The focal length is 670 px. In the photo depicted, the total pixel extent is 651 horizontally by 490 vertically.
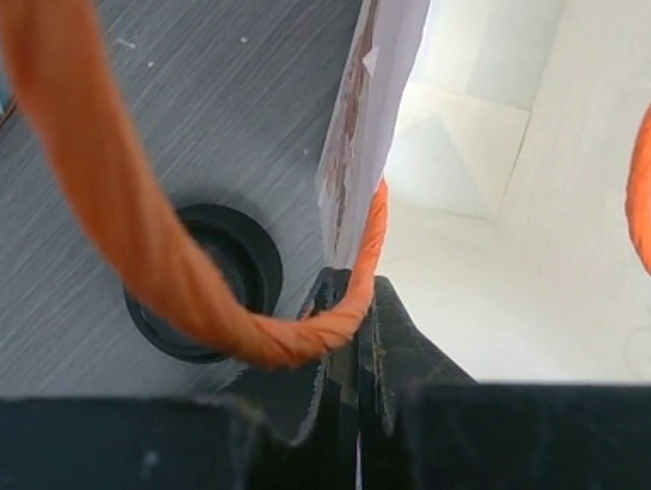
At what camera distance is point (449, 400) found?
0.035 metres

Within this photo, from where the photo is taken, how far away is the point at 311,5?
368 millimetres

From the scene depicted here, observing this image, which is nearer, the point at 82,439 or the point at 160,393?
the point at 82,439

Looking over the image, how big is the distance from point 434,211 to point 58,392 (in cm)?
27.4

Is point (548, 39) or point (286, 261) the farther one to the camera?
point (286, 261)

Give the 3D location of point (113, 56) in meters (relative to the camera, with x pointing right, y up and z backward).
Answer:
(-0.122, 0.108, -0.384)

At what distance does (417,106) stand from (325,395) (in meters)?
0.316

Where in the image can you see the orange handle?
[46,92]

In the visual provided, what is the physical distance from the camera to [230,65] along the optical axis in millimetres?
382

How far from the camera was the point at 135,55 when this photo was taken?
383 millimetres

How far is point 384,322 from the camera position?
10.9 centimetres

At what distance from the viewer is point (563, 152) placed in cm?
34.8

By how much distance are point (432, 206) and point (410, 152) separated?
3.8 centimetres

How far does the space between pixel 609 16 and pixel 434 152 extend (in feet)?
0.395

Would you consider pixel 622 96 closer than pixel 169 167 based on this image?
Yes

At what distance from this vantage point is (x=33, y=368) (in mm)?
453

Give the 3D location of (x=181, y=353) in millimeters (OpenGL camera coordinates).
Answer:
(-83, -62, -398)

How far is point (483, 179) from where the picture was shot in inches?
15.55
